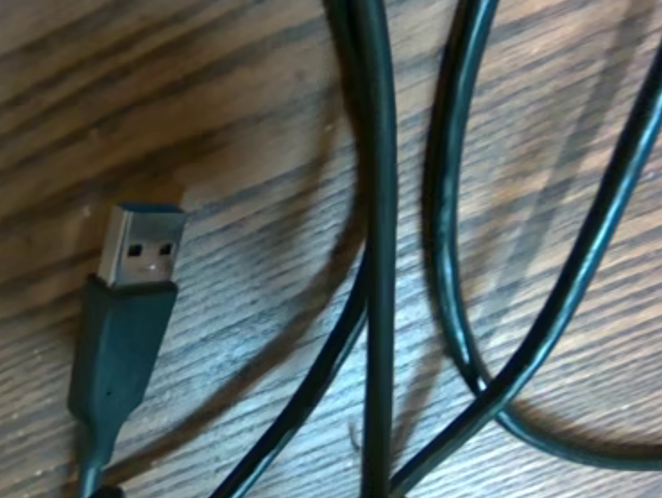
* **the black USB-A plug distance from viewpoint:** 92 mm.
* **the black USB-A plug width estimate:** 13 mm.
